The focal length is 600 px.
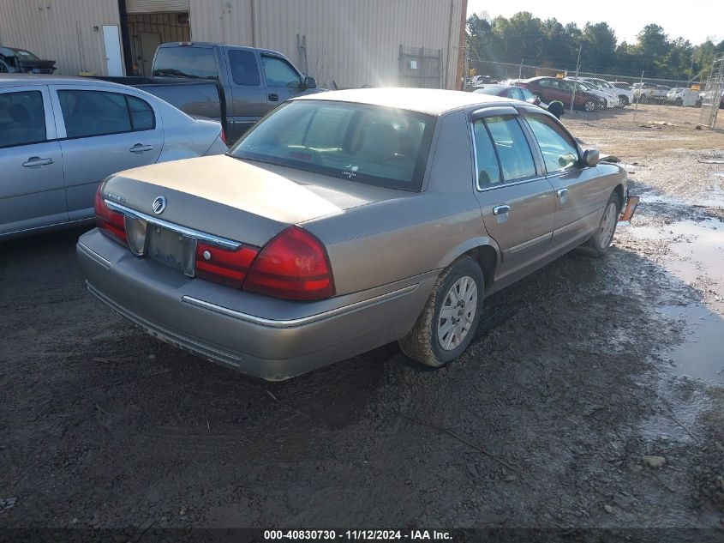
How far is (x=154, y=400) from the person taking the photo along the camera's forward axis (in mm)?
3180

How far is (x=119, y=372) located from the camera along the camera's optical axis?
3426mm

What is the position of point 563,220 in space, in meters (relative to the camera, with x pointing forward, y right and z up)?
(4.69, 1.59, 0.40)

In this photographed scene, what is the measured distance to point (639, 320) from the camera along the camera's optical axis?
4637mm

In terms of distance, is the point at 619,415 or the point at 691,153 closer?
the point at 619,415

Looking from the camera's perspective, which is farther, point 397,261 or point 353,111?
point 353,111

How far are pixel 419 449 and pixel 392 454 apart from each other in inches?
5.5

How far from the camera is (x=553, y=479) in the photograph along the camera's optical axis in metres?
2.77

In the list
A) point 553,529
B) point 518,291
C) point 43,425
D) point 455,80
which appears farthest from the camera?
point 455,80

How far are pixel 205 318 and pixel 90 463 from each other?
82cm

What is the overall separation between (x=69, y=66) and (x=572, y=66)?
55396 millimetres

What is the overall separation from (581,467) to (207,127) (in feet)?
16.3

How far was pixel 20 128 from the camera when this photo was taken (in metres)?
4.86

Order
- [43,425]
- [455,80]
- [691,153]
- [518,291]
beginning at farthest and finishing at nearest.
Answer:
[455,80]
[691,153]
[518,291]
[43,425]

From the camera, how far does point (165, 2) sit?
15.6 m

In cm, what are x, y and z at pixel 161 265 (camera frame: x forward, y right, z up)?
(303, -102, 3)

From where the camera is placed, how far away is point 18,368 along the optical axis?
3422 mm

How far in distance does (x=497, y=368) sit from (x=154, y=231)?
2207mm

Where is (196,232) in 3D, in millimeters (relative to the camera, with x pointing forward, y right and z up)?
(2812, -781, 182)

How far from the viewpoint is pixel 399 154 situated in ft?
11.4

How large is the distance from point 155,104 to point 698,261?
18.9 ft

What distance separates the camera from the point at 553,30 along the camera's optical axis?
7725 centimetres

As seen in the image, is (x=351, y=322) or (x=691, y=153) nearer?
(x=351, y=322)
